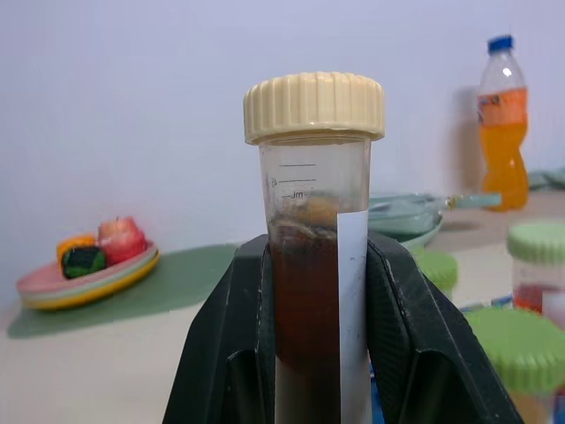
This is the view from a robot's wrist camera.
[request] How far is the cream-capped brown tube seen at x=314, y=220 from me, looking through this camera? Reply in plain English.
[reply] The z-distance from the camera to the cream-capped brown tube seen at x=314, y=220 is 75 millimetres.
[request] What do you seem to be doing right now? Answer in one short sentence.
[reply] I seem to be holding up a capped container with my gripper, perhaps to move or sort it.
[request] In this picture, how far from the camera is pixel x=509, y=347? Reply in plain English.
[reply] The camera sees pixel x=509, y=347 at a depth of 113 millimetres.
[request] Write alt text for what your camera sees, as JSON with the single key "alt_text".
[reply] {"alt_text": "A black gripper holds a clear capped container of dark brown contents above a table with plates, green-lidded containers and a bottle of orange drink."}
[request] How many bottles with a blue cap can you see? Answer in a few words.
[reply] Just one bottle.
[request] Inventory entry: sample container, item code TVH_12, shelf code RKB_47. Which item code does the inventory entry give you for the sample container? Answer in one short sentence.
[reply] The item code is TVH_12.
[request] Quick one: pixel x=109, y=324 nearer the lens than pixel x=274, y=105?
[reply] No
